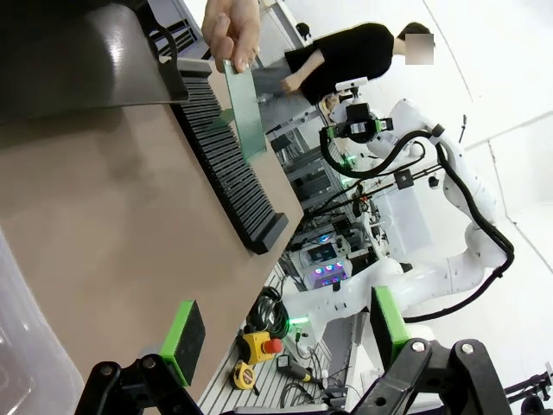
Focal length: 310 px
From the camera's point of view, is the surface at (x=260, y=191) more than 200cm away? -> no
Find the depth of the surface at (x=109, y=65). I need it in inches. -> 17.4in
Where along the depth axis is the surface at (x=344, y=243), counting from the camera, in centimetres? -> 284.1cm
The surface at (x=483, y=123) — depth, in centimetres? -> 343.2cm
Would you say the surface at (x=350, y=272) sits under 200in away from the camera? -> yes
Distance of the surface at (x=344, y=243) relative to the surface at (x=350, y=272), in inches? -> 12.8in
